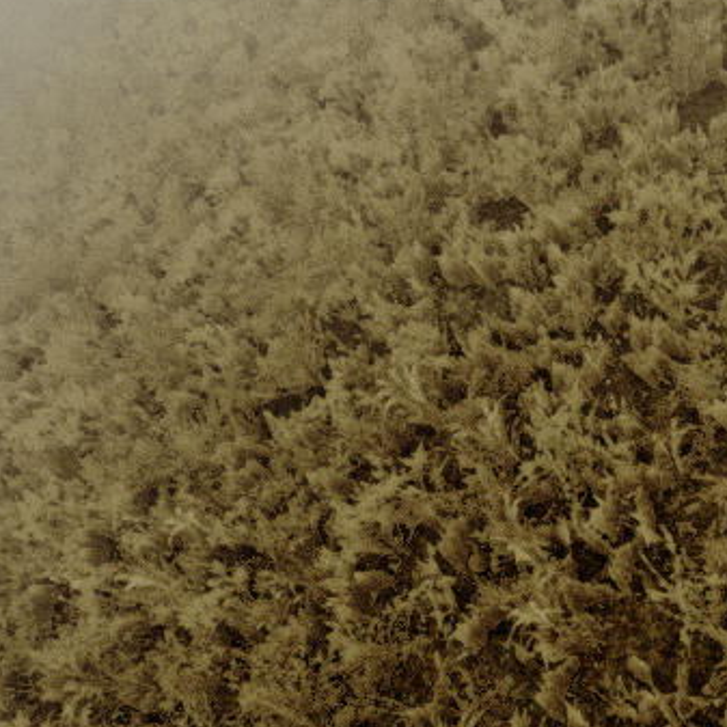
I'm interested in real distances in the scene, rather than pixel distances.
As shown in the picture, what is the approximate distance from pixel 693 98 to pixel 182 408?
5.09m

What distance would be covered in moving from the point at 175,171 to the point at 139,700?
6372 millimetres

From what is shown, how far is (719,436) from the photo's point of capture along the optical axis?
3884mm

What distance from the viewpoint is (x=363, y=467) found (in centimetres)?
510

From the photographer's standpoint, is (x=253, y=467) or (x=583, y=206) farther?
(x=253, y=467)

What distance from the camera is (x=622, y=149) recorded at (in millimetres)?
4961

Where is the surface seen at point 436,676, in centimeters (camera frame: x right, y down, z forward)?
(43, 176, 405)

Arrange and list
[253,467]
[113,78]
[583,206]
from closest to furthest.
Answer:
1. [583,206]
2. [253,467]
3. [113,78]

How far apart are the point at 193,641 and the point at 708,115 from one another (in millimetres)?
5354

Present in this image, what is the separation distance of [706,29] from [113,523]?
626 centimetres

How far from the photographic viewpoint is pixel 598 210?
509 centimetres

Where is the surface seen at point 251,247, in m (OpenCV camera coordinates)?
(-1.13, -1.21, 7.00)

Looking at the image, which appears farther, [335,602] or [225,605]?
[225,605]

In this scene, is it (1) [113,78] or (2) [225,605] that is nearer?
(2) [225,605]

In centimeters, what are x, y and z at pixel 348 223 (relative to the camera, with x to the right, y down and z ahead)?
(-13, -136, 654)

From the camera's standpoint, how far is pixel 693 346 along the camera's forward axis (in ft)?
13.3

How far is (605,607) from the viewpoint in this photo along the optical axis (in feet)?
12.3

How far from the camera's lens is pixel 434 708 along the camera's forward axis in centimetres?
374

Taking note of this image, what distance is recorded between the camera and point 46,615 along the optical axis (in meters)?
5.93

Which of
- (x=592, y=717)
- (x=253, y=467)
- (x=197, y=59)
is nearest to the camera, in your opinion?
(x=592, y=717)

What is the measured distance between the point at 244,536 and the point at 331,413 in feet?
3.58

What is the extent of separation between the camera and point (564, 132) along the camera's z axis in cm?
527

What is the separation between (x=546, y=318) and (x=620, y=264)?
1.88 ft
